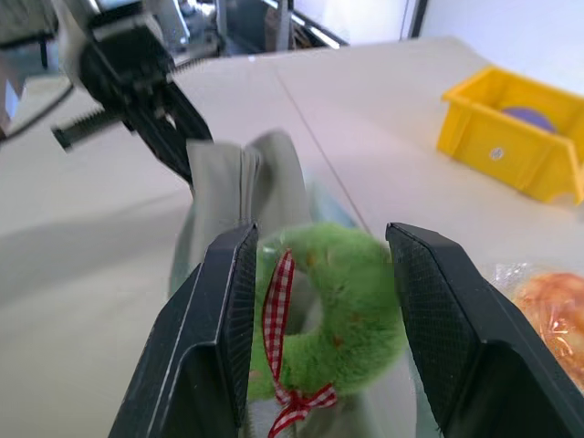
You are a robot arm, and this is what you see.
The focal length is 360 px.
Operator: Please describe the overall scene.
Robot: Two black gripper fingers point toward a fuzzy green ring-shaped item with a red and white checkered ribbon, above a light-coloured table. A yellow bin and a clear plastic-wrapped orange item are on the right. Another dark mechanical device, apparently a robotic gripper, is at the upper left near some grey material.
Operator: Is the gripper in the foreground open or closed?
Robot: The gripper is open, with a gap between its two black fingers.
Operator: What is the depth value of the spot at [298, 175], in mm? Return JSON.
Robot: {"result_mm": 188}
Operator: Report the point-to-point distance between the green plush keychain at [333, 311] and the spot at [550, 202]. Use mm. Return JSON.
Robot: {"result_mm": 435}
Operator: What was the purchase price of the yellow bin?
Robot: The price of the yellow bin cannot be determined from the photo.
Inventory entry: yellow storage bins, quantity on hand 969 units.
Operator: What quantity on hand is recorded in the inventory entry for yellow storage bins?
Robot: 969 units
